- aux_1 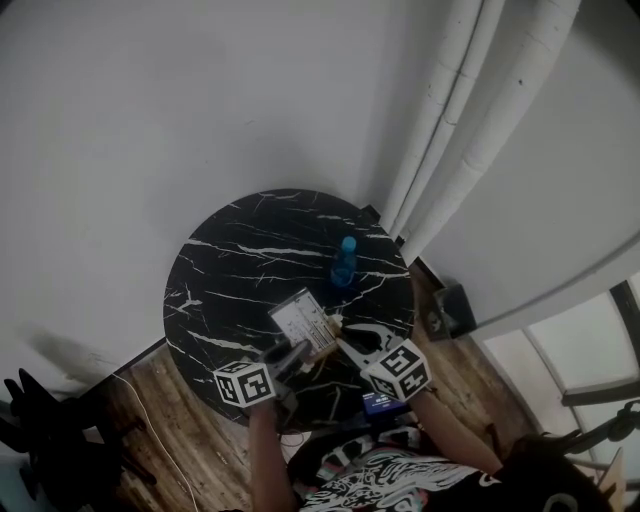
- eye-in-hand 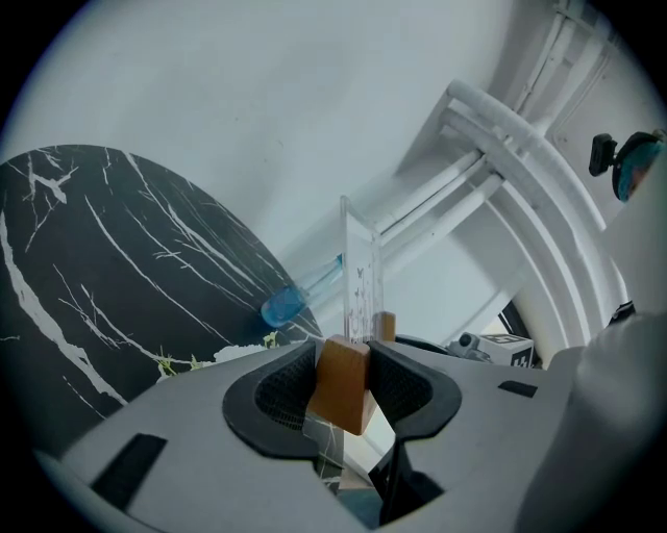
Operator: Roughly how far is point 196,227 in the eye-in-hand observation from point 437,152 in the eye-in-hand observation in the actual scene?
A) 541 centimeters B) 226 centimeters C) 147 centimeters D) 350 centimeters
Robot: C) 147 centimeters
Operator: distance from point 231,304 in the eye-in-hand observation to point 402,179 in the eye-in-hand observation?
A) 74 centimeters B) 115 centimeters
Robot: B) 115 centimeters
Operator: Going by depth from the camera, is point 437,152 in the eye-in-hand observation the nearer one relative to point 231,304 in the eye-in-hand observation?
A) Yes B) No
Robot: B) No
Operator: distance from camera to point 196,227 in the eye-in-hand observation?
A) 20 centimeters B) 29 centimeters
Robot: B) 29 centimeters
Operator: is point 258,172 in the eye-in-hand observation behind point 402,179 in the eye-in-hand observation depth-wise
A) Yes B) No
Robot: B) No
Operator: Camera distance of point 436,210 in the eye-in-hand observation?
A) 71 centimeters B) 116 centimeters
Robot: A) 71 centimeters
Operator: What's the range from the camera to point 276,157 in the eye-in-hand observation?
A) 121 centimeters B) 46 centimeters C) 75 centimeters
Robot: B) 46 centimeters
